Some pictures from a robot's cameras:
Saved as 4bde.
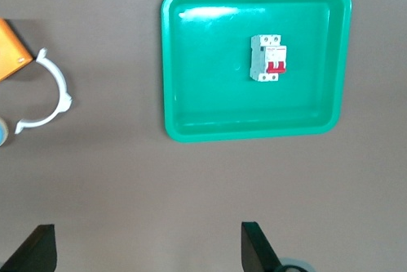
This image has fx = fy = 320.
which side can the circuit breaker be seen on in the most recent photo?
Right.
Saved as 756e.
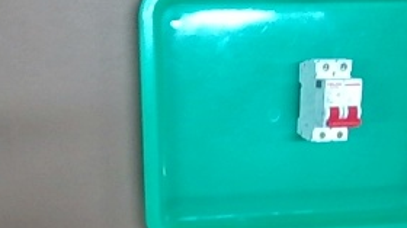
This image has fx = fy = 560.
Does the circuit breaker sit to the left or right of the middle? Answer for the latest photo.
Right.
